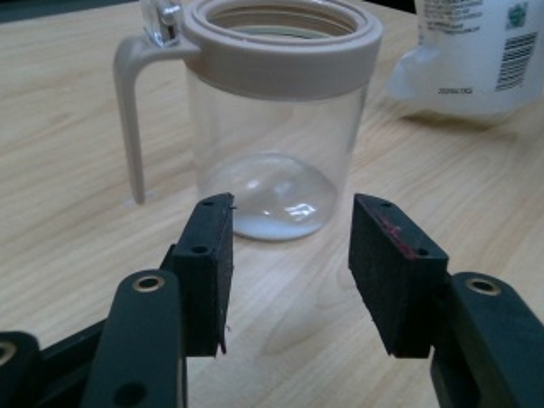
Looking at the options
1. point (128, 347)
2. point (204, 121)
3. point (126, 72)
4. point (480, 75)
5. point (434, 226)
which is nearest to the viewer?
point (128, 347)

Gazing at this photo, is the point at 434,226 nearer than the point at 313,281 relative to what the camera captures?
No

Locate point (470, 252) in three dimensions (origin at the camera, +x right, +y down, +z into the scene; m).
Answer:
(0.097, 0.024, 0.184)

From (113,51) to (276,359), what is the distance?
331 millimetres

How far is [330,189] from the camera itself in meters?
0.173

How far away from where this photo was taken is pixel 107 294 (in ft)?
0.500

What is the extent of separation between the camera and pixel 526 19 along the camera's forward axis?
220 mm

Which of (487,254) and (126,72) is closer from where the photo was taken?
(126,72)

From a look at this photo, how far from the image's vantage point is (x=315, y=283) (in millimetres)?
165

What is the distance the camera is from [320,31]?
0.164 metres

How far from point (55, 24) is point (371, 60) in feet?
1.329

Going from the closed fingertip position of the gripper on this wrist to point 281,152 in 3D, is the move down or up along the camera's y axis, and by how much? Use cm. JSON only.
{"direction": "up", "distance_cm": 2.8}

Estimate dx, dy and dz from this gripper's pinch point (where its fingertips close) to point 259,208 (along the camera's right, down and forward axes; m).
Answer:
(-0.011, -0.006, 0.054)

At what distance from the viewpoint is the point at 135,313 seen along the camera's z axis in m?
0.061

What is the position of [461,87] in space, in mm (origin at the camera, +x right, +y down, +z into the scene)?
(124, -76, 245)

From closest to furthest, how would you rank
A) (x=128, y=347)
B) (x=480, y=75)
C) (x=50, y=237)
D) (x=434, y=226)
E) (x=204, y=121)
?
(x=128, y=347) → (x=204, y=121) → (x=50, y=237) → (x=434, y=226) → (x=480, y=75)

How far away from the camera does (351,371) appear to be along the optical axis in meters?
0.136

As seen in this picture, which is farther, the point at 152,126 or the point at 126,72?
the point at 152,126

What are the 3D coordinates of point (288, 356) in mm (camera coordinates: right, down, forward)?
(6, 57, 139)

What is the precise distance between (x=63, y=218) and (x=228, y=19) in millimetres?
126

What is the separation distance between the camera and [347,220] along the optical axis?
196 millimetres

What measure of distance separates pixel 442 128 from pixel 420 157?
1.93 inches

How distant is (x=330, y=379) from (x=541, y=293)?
108 mm

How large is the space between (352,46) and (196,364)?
125 millimetres

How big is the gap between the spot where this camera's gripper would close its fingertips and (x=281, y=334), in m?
0.054

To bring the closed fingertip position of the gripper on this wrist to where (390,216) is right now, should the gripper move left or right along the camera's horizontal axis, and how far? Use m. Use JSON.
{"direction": "right", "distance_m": 0.024}

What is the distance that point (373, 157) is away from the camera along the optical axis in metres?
0.241
